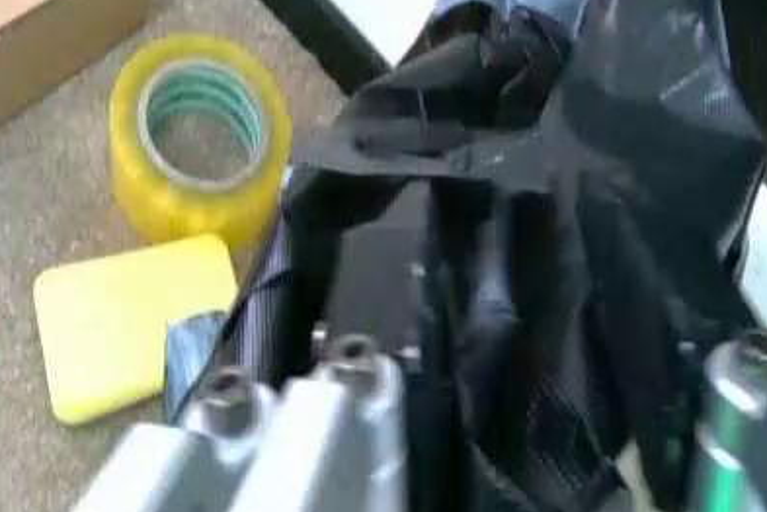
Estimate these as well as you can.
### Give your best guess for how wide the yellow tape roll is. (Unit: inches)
approx. 4.6 inches

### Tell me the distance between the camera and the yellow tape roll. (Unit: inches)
approx. 18.2 inches

